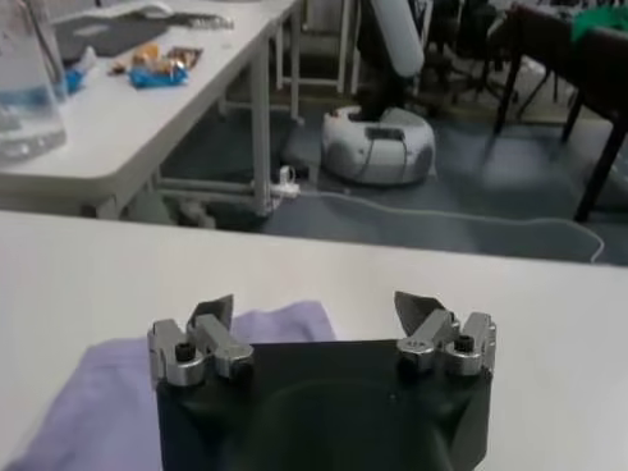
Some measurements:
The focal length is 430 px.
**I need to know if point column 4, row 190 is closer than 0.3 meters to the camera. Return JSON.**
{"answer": false}

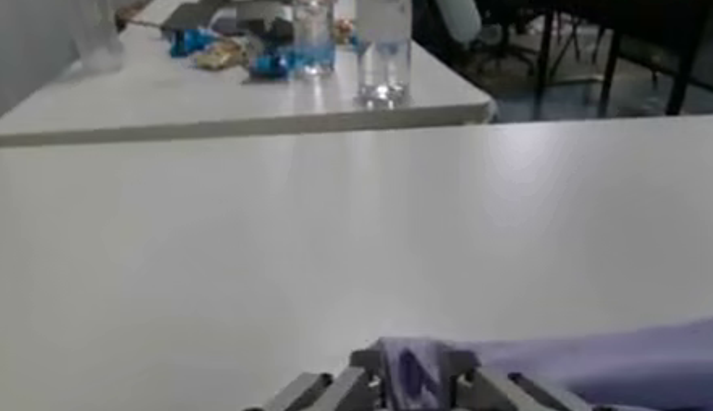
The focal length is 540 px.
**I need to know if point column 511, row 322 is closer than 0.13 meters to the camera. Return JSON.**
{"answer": false}

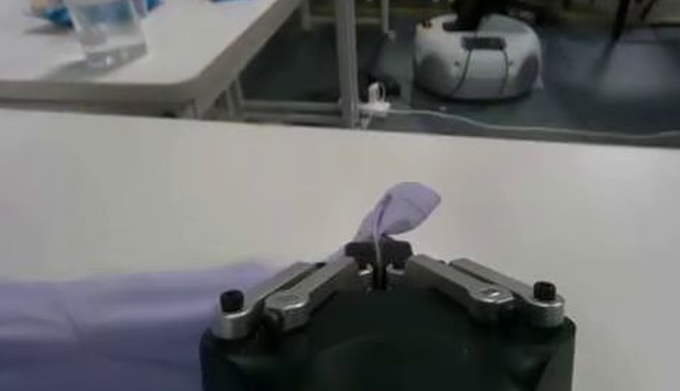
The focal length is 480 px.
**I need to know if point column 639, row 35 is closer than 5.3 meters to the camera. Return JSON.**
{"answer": true}

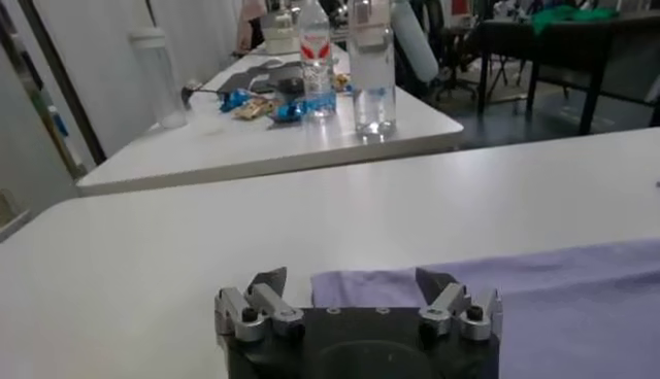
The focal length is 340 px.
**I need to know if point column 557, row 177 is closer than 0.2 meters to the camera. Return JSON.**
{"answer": false}

